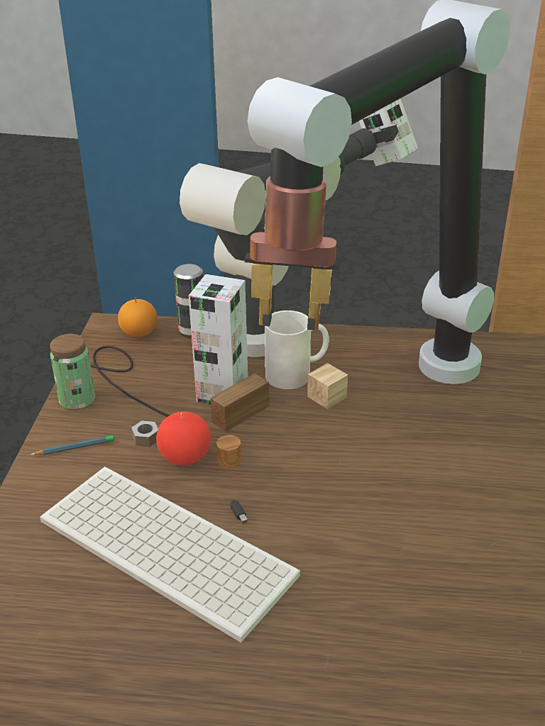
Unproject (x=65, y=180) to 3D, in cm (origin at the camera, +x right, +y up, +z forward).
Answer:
(-109.7, 96.9, 457.3)

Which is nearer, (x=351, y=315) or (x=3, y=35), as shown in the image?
(x=351, y=315)

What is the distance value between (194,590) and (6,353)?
232.5cm

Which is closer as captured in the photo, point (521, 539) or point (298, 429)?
point (521, 539)

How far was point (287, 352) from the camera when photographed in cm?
144.4

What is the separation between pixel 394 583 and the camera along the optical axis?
1.133 metres

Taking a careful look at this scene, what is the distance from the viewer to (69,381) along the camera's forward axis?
1406 mm

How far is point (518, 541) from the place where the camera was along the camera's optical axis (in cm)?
119.3

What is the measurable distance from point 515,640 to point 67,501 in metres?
0.637

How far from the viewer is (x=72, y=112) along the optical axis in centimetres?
499.8

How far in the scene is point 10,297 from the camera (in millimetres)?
3568

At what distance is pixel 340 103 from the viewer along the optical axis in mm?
967

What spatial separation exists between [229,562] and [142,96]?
2.157 metres

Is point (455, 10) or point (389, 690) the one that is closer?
point (389, 690)

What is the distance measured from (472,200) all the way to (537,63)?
0.782 metres

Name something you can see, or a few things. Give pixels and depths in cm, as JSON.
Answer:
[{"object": "plug", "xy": [238, 511], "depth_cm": 122.8}, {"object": "block", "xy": [327, 386], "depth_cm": 141.6}]

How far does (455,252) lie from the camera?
135.9cm

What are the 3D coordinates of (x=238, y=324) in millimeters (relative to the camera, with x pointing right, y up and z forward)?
(-54, 62, 1388)
